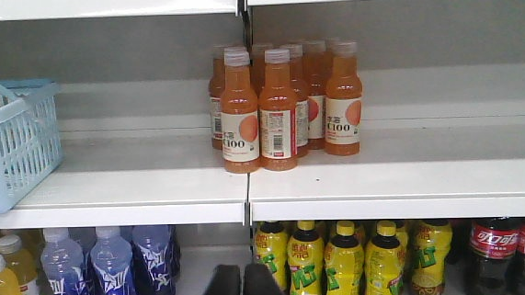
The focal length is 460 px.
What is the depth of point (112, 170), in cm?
82.9
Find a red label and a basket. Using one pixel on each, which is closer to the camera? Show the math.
Red label: at (493, 243), depth ≈ 85.6 cm
Basket: at (5, 139), depth ≈ 66.2 cm
Comparison: 66.2 < 85.6
Answer: basket
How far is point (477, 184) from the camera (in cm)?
70.9
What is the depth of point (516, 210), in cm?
67.8
